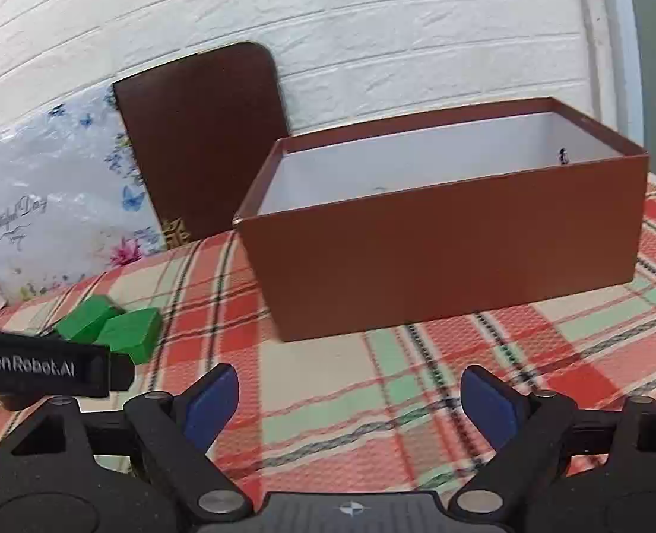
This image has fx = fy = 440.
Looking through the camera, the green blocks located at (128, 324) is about 373 mm away.
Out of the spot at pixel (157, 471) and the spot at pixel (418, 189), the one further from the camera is the spot at pixel (418, 189).
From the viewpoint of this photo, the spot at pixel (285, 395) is 272 mm away.
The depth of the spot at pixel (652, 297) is 252 mm.
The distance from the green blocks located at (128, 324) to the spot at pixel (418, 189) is 284 mm.
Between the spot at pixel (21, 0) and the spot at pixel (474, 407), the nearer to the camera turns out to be the spot at pixel (474, 407).
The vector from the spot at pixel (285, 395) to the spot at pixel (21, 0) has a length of 634 mm.
